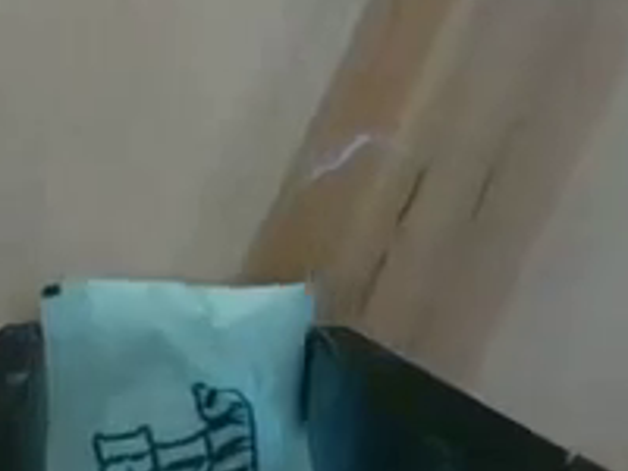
Please report the distance between the lens and pixel column 243, row 58. Use inches. Digits only.
3.9

Work out how far pixel column 76, row 397 is from pixel column 601, row 309. Use inches. Digits only.
2.3

What's the camera's distance to pixel column 208, row 152 in inches? Digits only.
4.0

